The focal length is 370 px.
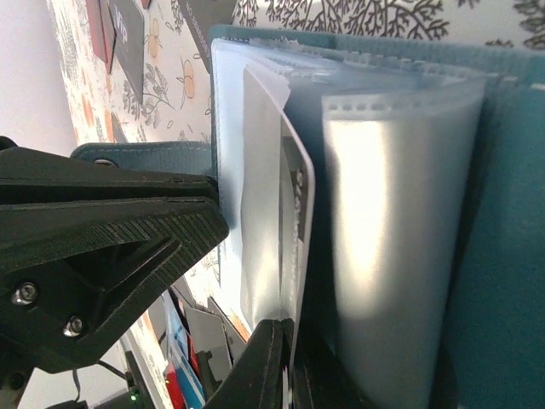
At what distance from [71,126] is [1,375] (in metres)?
0.62

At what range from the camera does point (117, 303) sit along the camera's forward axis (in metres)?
0.13

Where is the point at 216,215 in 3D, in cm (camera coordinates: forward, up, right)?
(11.3, -0.3, -1.7)

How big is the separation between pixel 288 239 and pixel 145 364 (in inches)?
19.59

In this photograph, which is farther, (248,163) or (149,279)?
(149,279)

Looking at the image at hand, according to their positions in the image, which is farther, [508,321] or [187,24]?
[187,24]

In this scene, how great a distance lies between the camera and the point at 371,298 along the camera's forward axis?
0.06 meters

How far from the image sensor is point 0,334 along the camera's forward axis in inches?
4.54

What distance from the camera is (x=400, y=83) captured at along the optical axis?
0.195ft

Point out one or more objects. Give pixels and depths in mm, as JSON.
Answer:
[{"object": "black credit card", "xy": [302, 200], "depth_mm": 70}]

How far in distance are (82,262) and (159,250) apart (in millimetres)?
36

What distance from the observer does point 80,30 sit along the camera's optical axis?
0.35 metres

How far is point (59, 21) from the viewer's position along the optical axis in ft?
1.60

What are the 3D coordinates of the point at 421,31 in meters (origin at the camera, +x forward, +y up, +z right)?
(0.060, 0.029, 0.025)

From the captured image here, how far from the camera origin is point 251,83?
9.0cm

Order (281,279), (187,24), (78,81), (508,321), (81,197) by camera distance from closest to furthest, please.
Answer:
(508,321)
(281,279)
(81,197)
(187,24)
(78,81)

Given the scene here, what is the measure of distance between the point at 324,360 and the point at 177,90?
0.14m

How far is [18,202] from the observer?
0.397ft
